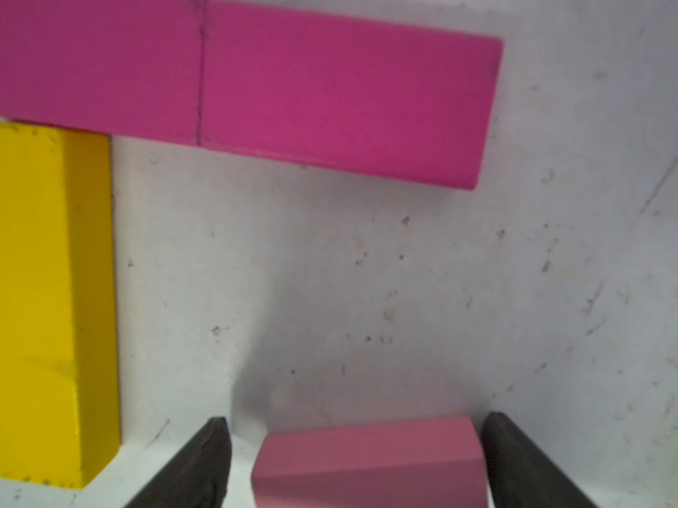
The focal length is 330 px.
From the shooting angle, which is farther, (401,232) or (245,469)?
(245,469)

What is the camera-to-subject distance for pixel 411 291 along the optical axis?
3.64 inches

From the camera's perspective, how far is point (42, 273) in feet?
0.288

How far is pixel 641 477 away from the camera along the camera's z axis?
0.315 feet

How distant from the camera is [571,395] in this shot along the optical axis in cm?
9.4

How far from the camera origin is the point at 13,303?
91 millimetres

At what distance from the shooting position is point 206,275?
98mm

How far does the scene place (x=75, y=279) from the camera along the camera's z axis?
88 millimetres

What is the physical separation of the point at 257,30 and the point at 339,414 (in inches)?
3.78

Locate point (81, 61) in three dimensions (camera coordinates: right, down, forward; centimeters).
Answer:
(-5.6, -3.9, 7.5)

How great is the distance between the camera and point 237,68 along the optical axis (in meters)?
0.071

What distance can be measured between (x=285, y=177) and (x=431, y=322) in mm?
55

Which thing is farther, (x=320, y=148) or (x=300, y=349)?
(x=300, y=349)

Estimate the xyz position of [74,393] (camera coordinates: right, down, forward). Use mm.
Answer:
(-70, 35, 94)

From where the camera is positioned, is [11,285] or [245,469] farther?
[245,469]

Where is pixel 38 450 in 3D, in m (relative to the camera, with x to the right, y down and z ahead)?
(-0.083, 0.051, 0.099)

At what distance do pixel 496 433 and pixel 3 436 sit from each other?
13.5 centimetres

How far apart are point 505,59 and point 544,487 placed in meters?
0.088

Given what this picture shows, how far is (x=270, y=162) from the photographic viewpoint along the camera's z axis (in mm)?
89

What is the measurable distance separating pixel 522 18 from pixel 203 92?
0.075m
